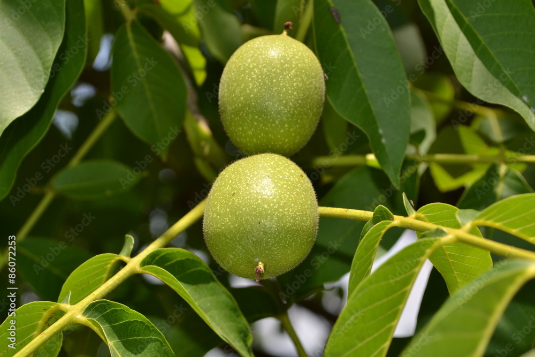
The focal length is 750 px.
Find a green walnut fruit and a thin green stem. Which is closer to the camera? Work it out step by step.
Green walnut fruit: at (260, 217), depth ~ 25.8 cm
Thin green stem: at (71, 162), depth ~ 36.5 cm
Comparison: 25.8 < 36.5
Answer: green walnut fruit
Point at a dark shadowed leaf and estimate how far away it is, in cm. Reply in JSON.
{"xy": [147, 86], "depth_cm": 32.9}
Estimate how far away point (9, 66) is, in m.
0.275
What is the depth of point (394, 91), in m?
0.287
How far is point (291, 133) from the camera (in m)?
0.285
